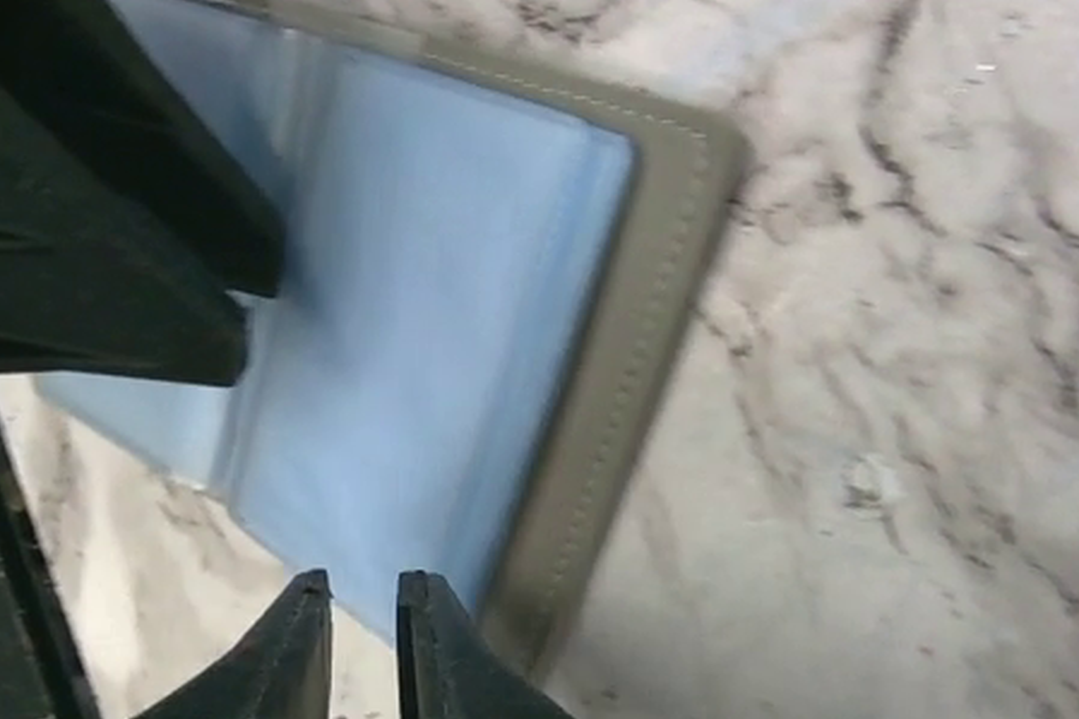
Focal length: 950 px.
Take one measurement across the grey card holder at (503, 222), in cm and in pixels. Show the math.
True span ~ 10.1 cm
Opposite edges: (283, 559), (427, 39)
Apparent span = sqrt((427 - 283)**2 + (559 - 39)**2) = 540 px
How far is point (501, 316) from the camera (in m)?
0.15
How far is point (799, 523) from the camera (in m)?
0.13
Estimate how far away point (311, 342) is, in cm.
17.9
